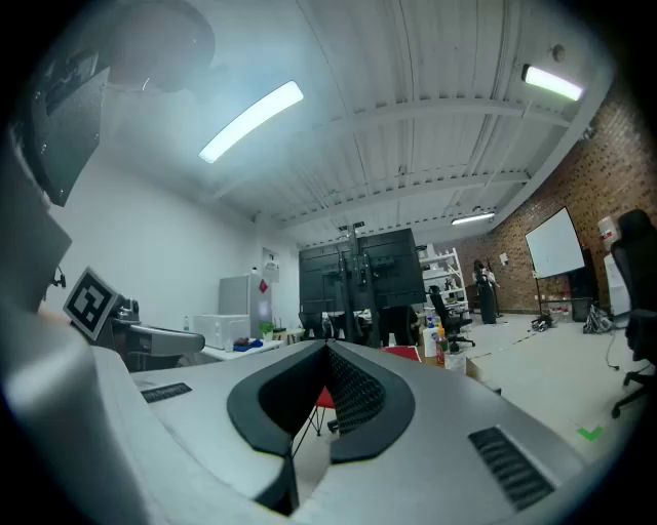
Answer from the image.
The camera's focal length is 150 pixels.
* **the surface at 238,257 or the surface at 249,158 nearer camera:** the surface at 249,158
* **lens-to-surface at 399,237 distance:** 1.4 meters
* **the surface at 416,221 distance from lens:** 4.0 meters
* **camera-to-surface at 324,174 distance:** 2.3 meters
* **the surface at 434,192 vs the surface at 376,151 nearer:** the surface at 376,151
